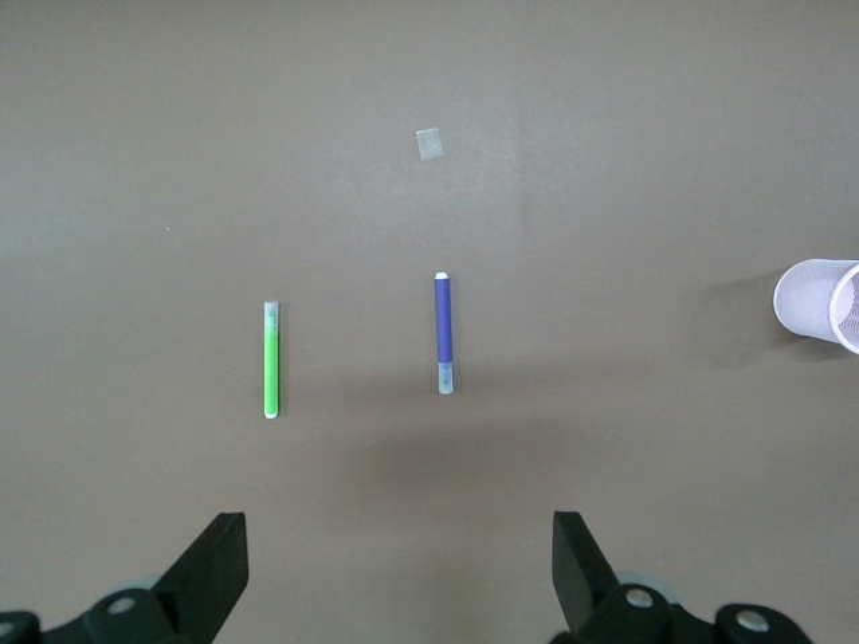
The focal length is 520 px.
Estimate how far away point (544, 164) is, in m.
0.537
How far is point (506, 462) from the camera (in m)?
0.585
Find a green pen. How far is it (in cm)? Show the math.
Pixel: (270, 311)
Edge pixels: (271, 302), (271, 417)
Size in the image = 417 - 302 = 115 px
Real size ≈ 13.1 cm
Depth = focal length · real size / size in the image = 520 · 13.1 / 115 = 59.2 cm
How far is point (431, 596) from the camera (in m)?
0.617
